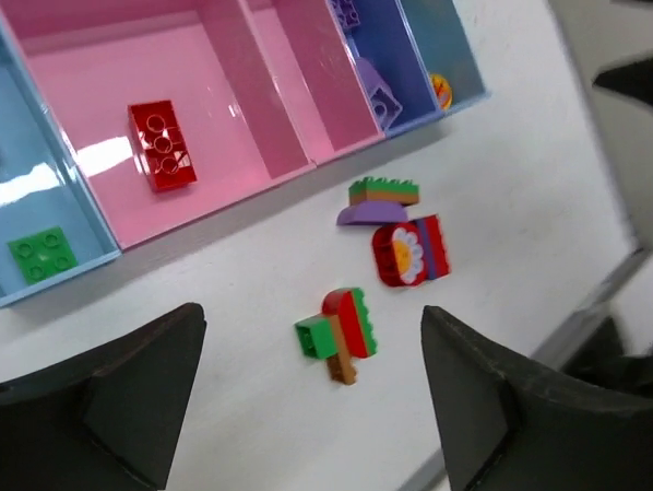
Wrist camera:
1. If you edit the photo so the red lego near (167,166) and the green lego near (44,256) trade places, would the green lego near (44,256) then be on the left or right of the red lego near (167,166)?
right
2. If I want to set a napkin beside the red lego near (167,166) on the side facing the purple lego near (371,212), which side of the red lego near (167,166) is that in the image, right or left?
right
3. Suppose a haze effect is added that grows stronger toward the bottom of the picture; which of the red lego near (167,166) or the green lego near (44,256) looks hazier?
the green lego
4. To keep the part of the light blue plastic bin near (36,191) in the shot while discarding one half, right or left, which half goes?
right
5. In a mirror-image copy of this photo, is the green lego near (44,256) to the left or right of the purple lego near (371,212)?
right
